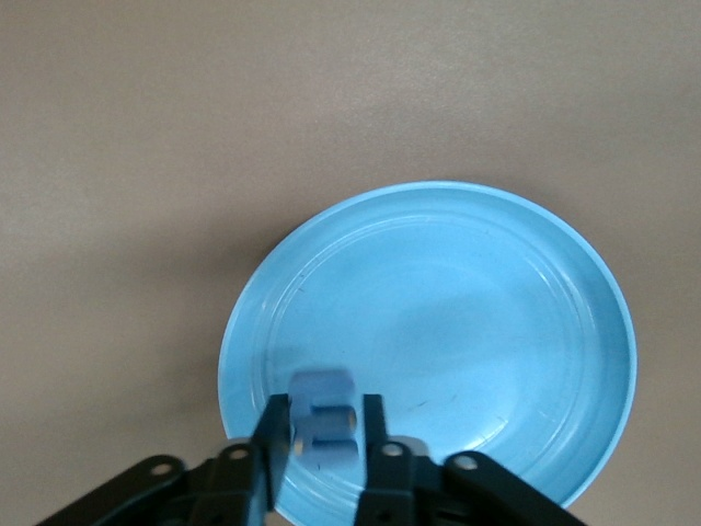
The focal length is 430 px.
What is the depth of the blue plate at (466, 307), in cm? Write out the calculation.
Real size ≈ 18.3 cm
Edge pixels: (245, 288), (635, 368)
Apparent size = sqrt((635 - 245)^2 + (368 - 288)^2) = 398 px
Distance from the camera = focal length * real size / apparent size = 430 * 18.3 / 398 = 19.8 cm
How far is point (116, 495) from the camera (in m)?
0.099
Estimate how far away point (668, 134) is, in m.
0.199
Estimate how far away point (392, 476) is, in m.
0.105
